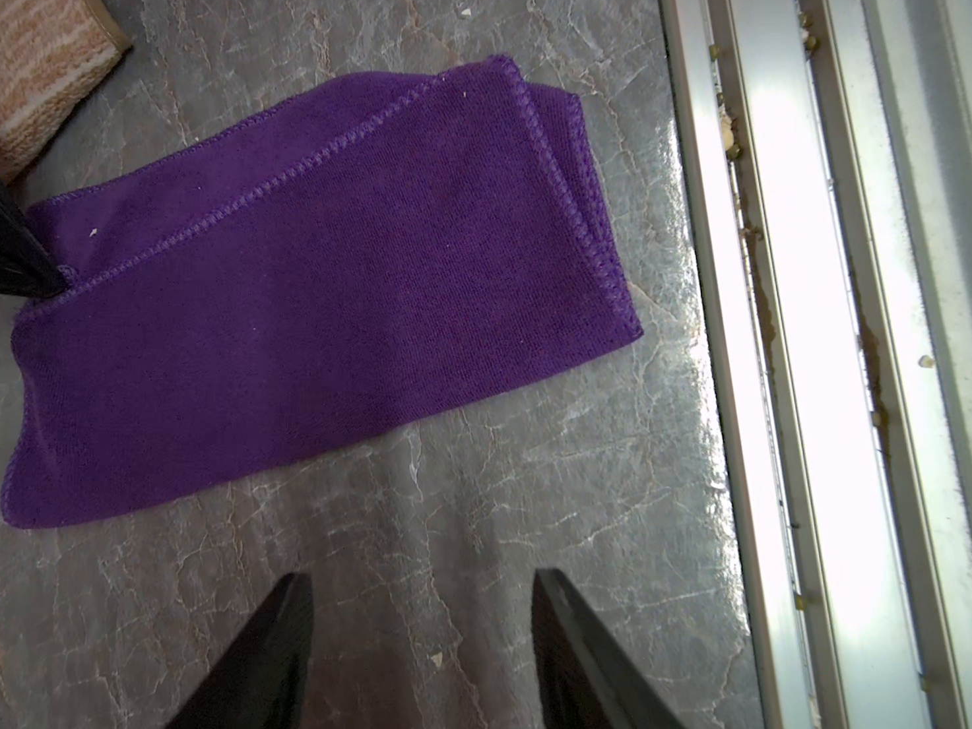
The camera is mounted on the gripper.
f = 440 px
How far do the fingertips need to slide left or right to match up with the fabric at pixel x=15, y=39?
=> 226 millimetres left
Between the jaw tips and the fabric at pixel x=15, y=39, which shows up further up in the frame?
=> the fabric at pixel x=15, y=39
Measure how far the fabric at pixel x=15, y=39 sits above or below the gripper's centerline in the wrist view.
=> 117 millimetres up
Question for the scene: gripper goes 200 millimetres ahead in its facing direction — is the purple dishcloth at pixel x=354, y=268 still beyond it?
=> no
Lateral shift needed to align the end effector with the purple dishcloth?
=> 30 millimetres left
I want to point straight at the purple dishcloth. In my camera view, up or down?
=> up
